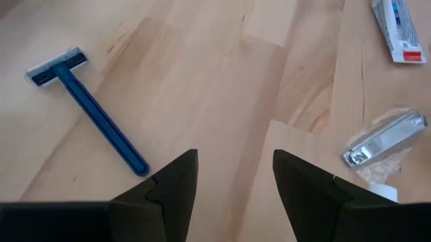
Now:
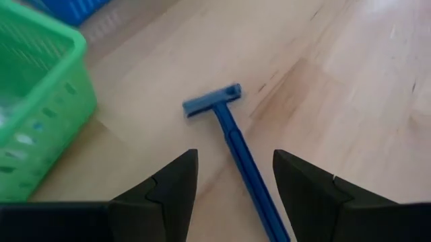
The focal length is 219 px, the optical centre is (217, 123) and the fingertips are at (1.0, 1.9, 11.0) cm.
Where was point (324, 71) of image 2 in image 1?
[166, 23]
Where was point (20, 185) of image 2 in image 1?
out of view
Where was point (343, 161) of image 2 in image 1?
[184, 89]
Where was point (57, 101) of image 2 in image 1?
out of view
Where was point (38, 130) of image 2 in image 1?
out of view
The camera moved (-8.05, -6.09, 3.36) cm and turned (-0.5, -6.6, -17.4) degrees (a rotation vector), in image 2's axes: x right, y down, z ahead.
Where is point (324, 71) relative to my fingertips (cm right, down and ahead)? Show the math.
In image 1: (166, 23)
Lens distortion: small
With the camera's turn undone = (166, 23) rotated by (0.5, 6.6, 17.4) degrees = (223, 15)
Disparity in x = 223 - 324 = -101 px
Pixels from centre = 223 - 217 = 6 px
Depth = (focal length * move right - pixels from centre * move ahead) / disparity = (219 * (-8.05) - 6 * 3.36) / (-101) = (-1762.95 - 20.16) / (-101) = -1783.11 / (-101) = 17.7 cm
Right of the camera = (x - centre x) * depth / focal length = (324 - 217) * 17.7 / 219 = 8.6 cm
Down from the camera = (y - centre y) * depth / focal length = (71 - 123) * 17.7 / 219 = -4.2 cm
From the fingertips = (right, down, depth) - fingertips = (8.6, -4.2, 17.7) - (1.0, 1.9, 11.0) = (7.6, -6.1, 6.7) cm
Between the fingers? no
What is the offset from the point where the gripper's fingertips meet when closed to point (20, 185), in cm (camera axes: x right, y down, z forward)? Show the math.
In image 1: out of view, so can't triangulate
Depth by eye: about 10.6 cm
Right of the camera: about -9.7 cm
Down from the camera: about 3.1 cm
From the fingertips = (right, down, depth) - fingertips = (-9.7, 3.1, 10.6) - (1.0, 1.9, 11.0) = (-10.7, 1.2, -0.4) cm
Between the fingers? no
